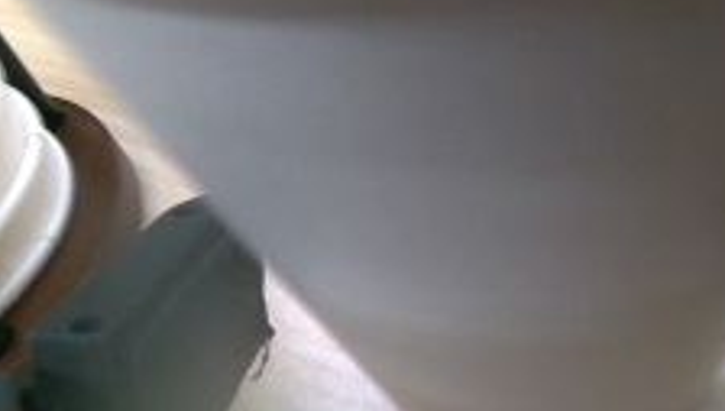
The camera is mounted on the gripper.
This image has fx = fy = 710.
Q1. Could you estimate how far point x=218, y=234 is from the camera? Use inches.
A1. about 3.5 in

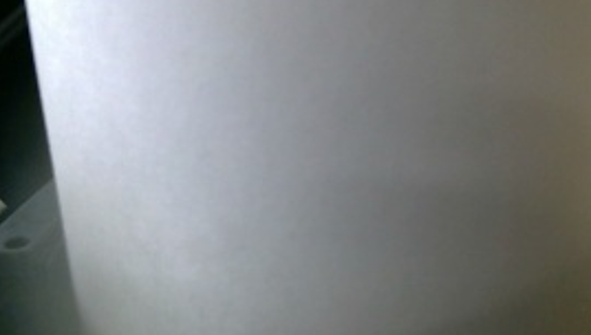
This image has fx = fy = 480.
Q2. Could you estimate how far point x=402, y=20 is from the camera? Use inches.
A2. about 1.7 in

